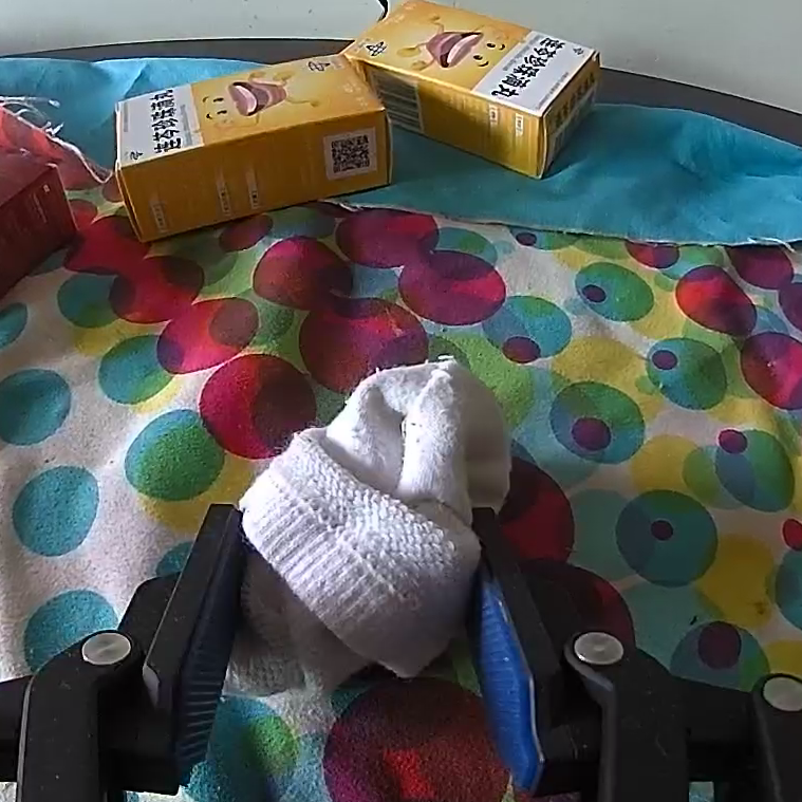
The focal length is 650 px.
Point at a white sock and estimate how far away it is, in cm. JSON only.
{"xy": [365, 541], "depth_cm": 9.9}
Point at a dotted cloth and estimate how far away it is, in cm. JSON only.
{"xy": [734, 480], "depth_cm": 13.7}
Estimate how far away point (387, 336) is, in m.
0.173
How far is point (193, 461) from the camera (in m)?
0.150
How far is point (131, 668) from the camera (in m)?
0.073
